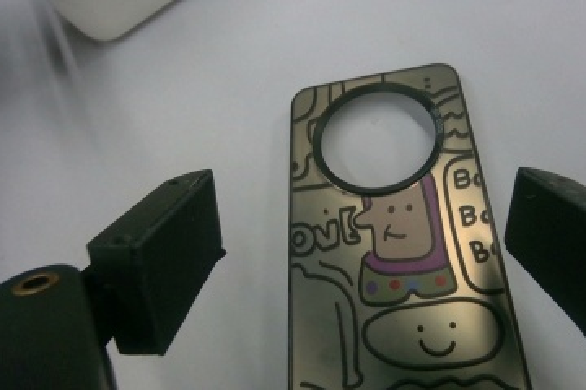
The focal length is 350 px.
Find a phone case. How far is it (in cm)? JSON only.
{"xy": [404, 325], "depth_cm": 12.0}
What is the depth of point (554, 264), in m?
0.08
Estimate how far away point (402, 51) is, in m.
0.18
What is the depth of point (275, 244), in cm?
15.2
